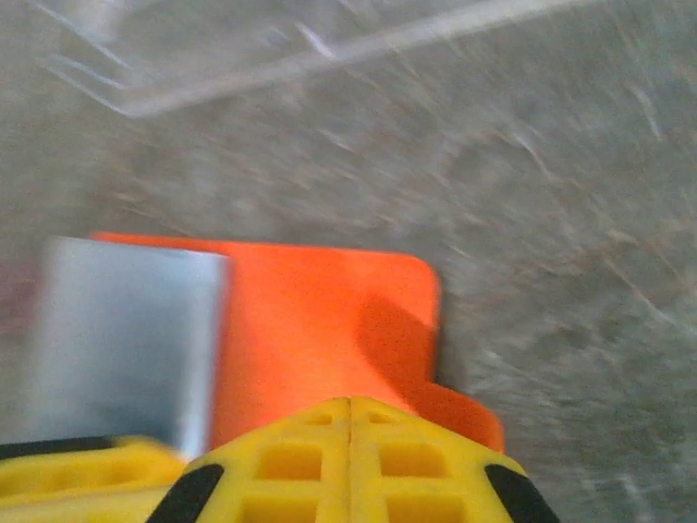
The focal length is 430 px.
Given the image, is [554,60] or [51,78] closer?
[554,60]

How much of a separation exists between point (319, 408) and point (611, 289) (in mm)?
68

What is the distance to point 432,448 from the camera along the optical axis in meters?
0.071

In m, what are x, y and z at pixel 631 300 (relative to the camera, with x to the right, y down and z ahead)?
(0.060, 0.009, 0.091)

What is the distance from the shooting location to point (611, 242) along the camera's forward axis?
0.306 feet

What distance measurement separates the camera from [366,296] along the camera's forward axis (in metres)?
0.116

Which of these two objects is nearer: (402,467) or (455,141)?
(402,467)

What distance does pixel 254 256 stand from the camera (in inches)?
5.36

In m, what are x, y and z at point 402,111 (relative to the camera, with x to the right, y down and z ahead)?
(0.014, -0.041, 0.120)

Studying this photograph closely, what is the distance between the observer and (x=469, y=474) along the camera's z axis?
6.2cm

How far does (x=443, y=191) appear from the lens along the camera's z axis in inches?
4.40

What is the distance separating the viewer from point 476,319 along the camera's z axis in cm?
10.5

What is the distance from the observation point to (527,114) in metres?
0.104

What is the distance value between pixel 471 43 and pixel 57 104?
197 mm

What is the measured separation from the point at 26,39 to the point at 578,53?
0.265 m

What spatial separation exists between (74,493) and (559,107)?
14.3 cm

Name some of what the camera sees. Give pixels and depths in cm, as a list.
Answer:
- grey panel [121,339]: 14.2 cm

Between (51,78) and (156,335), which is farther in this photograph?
(51,78)
